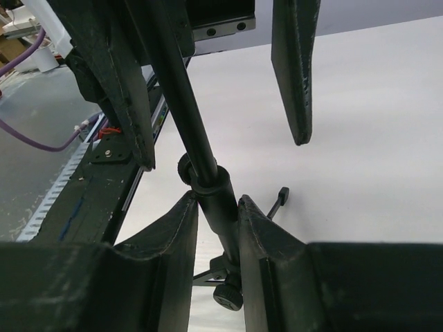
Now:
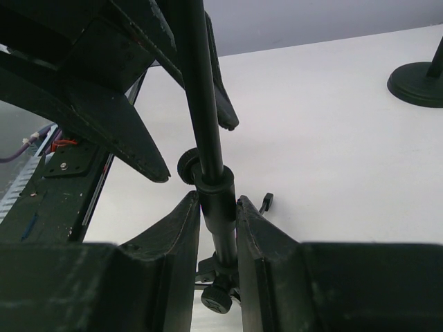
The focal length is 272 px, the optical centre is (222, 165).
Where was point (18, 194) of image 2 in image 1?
[68, 177]
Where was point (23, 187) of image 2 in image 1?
[73, 171]
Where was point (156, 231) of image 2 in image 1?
on the gripper
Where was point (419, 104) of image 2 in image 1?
out of view
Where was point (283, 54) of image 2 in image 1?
[332, 40]
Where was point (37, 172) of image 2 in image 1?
[85, 158]
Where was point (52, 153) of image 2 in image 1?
[99, 140]
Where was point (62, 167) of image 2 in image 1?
[107, 154]
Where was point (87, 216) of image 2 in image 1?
[127, 202]
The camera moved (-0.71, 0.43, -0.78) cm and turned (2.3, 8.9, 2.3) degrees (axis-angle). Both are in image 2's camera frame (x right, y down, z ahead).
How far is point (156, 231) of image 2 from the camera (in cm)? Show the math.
Match in image 1: it moves with the camera, so can't triangulate
Depth ~ 8.9 cm
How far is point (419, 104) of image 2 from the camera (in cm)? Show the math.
Match in image 1: out of view, so can't triangulate
Depth ~ 38.5 cm
